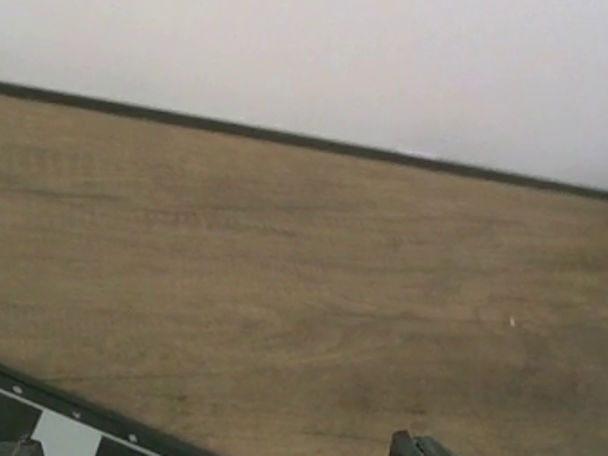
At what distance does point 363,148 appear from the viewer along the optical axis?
69.2cm

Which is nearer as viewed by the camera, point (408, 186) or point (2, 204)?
point (2, 204)

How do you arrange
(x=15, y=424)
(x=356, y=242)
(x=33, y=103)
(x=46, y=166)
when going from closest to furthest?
(x=15, y=424) → (x=46, y=166) → (x=33, y=103) → (x=356, y=242)

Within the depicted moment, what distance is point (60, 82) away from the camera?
0.53m

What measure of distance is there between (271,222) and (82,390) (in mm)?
208

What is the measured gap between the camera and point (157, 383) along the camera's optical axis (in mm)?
399

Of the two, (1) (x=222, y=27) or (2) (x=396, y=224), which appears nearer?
(1) (x=222, y=27)

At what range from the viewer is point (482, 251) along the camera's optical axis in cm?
64.0

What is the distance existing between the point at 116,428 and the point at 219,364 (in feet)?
0.29

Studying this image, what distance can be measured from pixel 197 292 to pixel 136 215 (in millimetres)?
70

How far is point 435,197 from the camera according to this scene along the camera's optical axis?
2.165 ft

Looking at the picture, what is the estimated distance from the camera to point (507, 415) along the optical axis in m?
0.52

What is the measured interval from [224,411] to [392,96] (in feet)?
1.16

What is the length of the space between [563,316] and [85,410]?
0.43m

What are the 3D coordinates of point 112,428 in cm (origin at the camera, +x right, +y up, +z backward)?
(-9.7, -10.2, -35.2)

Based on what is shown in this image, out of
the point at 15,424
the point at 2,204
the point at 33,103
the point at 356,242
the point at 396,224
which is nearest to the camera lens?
the point at 15,424

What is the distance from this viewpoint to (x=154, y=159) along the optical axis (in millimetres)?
518

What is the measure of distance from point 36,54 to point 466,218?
0.40 meters

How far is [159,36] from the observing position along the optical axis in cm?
52.9

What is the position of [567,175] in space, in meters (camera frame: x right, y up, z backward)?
(0.291, 0.059, -0.830)

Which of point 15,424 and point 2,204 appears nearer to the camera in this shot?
point 15,424

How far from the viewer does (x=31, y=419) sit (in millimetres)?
333

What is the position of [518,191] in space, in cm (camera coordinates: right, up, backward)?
(21.2, 3.6, -73.7)
